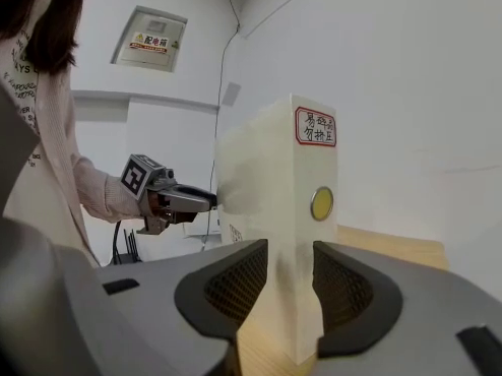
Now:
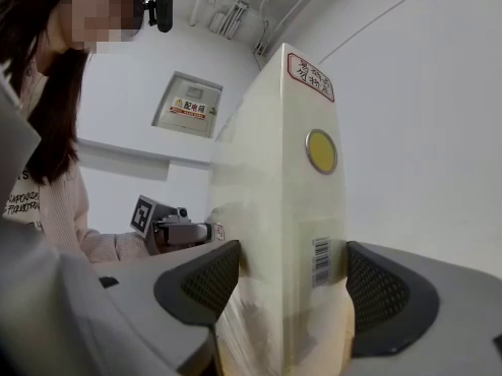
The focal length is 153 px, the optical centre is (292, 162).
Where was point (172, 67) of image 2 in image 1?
[134, 2]
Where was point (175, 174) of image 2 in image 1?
[135, 111]
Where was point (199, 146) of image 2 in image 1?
[160, 81]
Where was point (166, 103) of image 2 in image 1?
[126, 39]
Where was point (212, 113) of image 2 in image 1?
[175, 46]
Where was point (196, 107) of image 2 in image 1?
[158, 41]
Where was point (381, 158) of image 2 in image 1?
[345, 86]
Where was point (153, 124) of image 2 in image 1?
[112, 62]
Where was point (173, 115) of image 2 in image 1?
[133, 51]
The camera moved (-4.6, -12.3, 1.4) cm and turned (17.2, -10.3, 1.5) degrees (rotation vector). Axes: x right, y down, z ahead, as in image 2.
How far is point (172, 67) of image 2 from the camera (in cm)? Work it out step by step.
In image 1: (134, 2)
Lens distortion: too large to triangulate
Depth: about 95.1 cm
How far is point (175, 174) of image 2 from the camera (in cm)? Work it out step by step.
In image 1: (135, 111)
Lens distortion: too large to triangulate
Depth: about 85.9 cm
